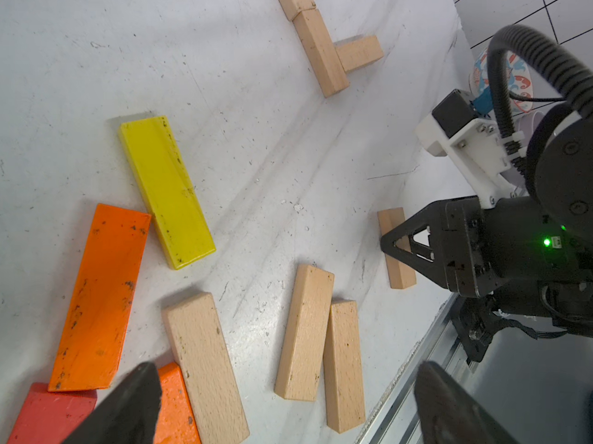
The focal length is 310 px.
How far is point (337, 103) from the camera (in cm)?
31.1
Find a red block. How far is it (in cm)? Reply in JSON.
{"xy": [55, 412], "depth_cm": 14.7}
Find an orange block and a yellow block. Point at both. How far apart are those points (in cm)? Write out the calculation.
Orange block: at (91, 343), depth ≈ 16.0 cm
Yellow block: at (147, 136), depth ≈ 19.1 cm
Offset in the image plane ≈ 10.7 cm
Depth offset = 19.1 − 16.0 = 3.1 cm
Distance = √(offset in the image plane² + depth offset²) = √(10.7² + 3.1²) = 11.1 cm
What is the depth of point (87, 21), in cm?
19.4
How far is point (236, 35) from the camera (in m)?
0.256
